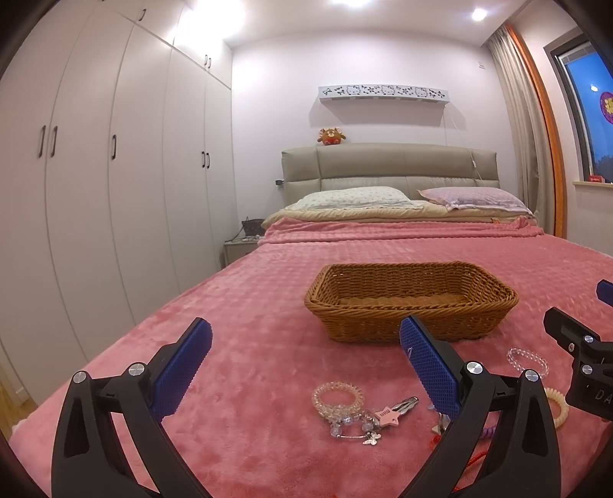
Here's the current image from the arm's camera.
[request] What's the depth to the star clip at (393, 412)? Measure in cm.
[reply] 15.8 cm.
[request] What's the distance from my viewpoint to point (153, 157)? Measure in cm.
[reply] 103.8 cm.
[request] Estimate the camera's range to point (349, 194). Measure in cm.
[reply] 129.7 cm.
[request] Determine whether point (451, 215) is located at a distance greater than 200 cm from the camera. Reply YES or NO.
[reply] NO.
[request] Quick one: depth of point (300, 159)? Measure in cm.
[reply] 174.9 cm.
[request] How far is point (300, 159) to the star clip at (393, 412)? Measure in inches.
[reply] 71.6 in.
